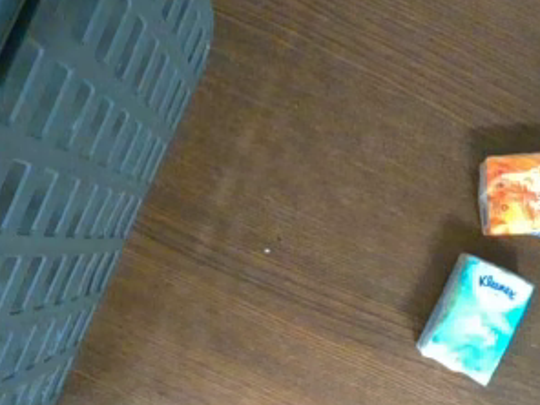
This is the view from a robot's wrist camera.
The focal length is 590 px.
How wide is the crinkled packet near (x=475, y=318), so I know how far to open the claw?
approximately 2.1 in

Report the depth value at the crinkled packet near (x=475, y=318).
approximately 15.4 in

